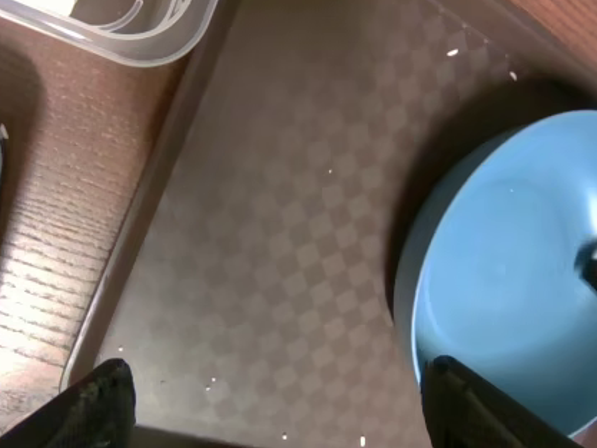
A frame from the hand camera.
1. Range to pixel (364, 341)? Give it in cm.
Around 28.5 centimeters.
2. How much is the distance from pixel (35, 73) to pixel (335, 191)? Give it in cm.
The distance is about 15.4 centimeters.
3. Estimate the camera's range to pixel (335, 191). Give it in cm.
Pixel (335, 191) sits about 25.6 centimeters away.
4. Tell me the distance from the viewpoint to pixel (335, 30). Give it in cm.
It's 23.7 centimeters away.
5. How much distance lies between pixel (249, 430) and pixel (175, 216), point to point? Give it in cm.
Looks like 13.3 centimeters.
